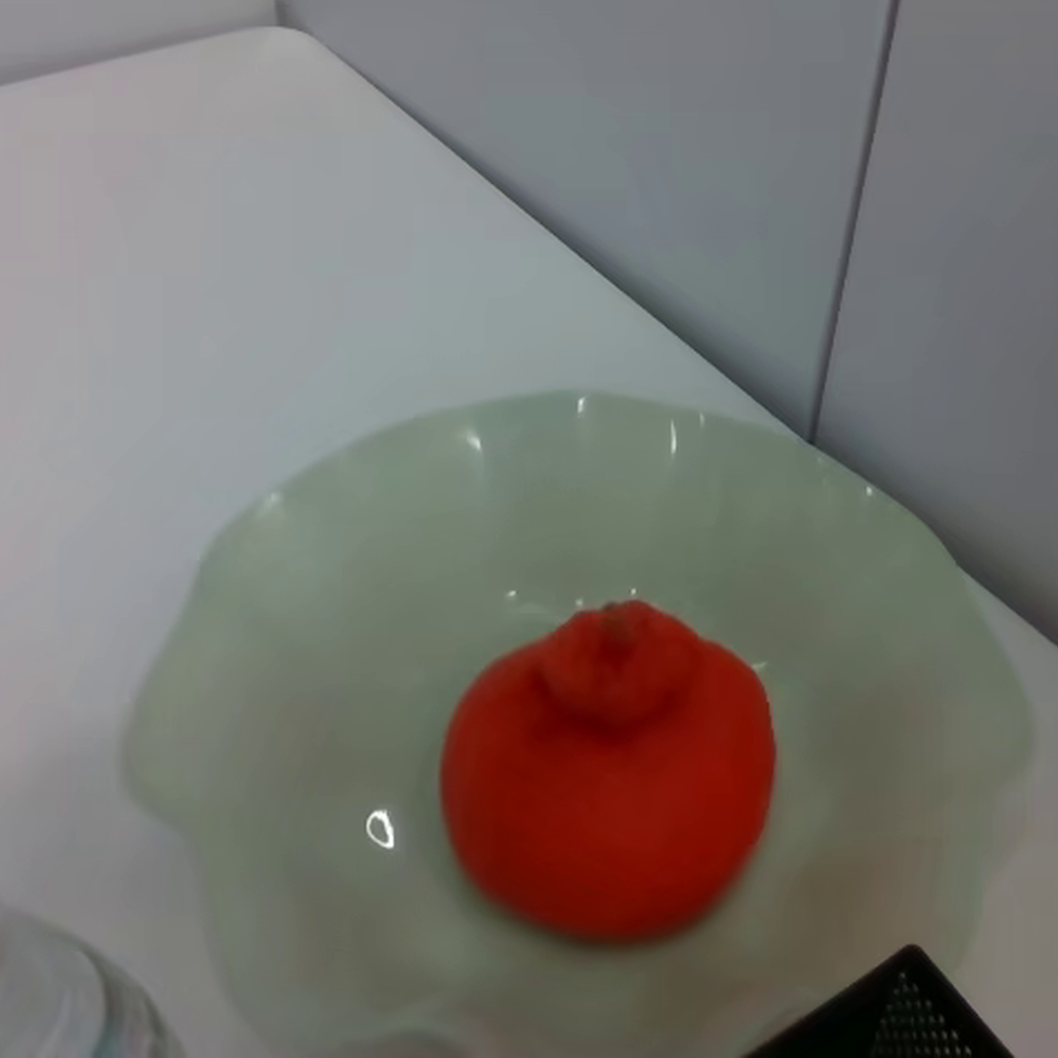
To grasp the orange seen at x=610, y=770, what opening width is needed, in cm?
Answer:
8.1 centimeters
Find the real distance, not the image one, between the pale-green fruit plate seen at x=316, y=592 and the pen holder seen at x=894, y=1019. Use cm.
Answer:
20.8 centimeters
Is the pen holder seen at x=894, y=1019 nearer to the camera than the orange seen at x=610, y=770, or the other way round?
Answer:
the pen holder
